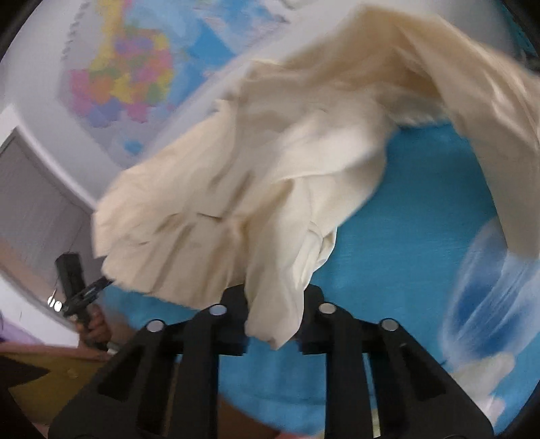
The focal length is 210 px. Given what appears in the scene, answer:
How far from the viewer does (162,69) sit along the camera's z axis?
406 mm

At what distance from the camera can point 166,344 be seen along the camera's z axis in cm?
6.0

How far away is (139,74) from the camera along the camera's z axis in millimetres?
416

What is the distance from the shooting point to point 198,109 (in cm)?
51.2

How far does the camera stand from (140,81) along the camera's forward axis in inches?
17.24

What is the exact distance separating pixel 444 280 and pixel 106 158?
3.960 feet

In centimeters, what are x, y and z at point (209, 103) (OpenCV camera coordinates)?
(-17.5, -33.4, 49.2)

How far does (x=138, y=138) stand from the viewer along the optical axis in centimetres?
63.1

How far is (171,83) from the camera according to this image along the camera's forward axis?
44.7cm

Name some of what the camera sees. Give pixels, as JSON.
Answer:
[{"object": "grey cabinet", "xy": [30, 203]}]

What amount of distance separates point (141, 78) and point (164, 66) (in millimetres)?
105

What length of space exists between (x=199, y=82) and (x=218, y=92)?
6.4 centimetres

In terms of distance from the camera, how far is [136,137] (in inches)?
24.83

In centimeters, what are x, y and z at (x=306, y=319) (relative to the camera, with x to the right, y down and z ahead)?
(1.4, 3.9, 7.7)

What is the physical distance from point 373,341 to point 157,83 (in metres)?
0.710
